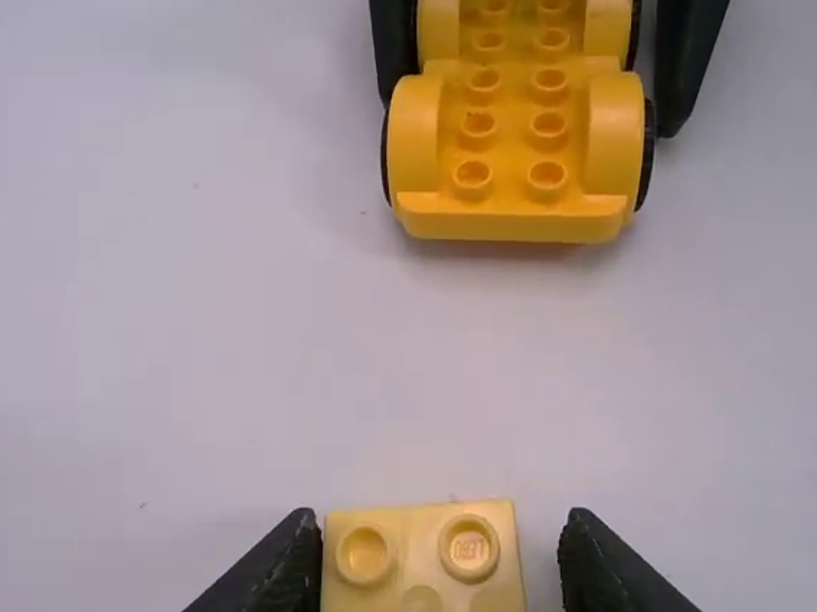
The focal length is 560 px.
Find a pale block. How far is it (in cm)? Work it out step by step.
Pixel: (421, 611)
Opposite edges: (322, 587), (522, 587)
Size in pixels = 522 − 322 = 200 px
Physical size ≈ 3.1 cm
Distance from the camera = focal length × physical size / size in pixels = 560 × 3.1 / 200 = 8.7 cm
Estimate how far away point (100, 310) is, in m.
0.147
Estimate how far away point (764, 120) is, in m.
0.156
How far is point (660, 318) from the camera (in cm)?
12.9
